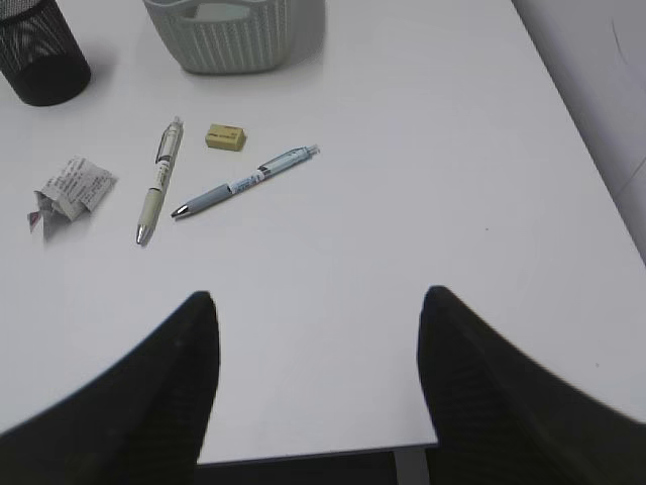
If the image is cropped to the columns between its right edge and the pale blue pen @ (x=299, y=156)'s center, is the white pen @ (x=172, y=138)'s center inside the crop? no
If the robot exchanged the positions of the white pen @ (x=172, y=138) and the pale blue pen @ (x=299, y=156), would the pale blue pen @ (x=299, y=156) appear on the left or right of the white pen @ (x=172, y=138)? left
